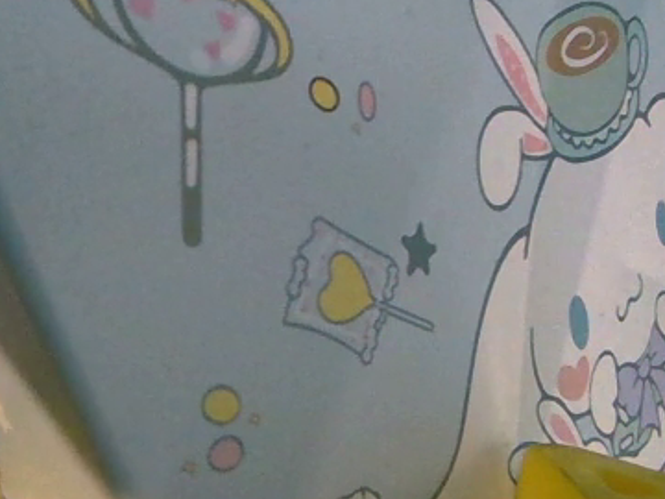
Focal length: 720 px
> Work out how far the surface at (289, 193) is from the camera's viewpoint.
2.8 in
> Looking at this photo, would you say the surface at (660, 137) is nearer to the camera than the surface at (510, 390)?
no
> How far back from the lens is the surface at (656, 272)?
5.1 in
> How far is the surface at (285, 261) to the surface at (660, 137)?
3.3 in
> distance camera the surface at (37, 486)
3.2 in
